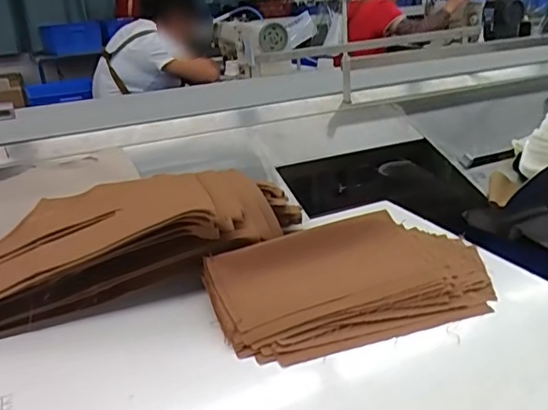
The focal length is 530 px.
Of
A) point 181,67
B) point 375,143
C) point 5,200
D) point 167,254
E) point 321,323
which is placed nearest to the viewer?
point 321,323

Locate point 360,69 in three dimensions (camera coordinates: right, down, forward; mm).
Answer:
(184, -288, 1127)

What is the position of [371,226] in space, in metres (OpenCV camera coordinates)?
(0.103, 0.023, 0.559)

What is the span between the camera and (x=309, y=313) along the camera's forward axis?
1.522 feet

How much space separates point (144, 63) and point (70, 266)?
64.37 inches

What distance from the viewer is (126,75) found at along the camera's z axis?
2043 millimetres

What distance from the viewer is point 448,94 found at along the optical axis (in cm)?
119.8

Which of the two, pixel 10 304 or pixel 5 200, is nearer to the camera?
pixel 10 304

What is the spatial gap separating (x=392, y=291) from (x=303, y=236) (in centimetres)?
10.4

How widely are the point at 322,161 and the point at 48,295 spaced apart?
0.610m

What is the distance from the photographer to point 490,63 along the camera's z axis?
130.4 cm

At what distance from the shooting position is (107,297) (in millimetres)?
502

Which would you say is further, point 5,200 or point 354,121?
point 354,121

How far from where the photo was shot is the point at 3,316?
1.557 feet

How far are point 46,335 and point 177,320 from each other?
0.401 feet

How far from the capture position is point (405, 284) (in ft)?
1.615

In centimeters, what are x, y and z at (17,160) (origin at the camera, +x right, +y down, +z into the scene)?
(-42.0, -7.3, 85.0)

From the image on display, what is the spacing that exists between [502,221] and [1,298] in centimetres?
121.6

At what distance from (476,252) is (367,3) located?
2127 mm

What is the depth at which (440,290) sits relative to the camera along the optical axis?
49.2 centimetres

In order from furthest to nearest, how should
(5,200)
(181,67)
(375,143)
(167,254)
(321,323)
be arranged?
(181,67) → (375,143) → (5,200) → (167,254) → (321,323)

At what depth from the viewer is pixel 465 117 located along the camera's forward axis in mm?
1120

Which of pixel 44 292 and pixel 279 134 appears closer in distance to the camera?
pixel 44 292
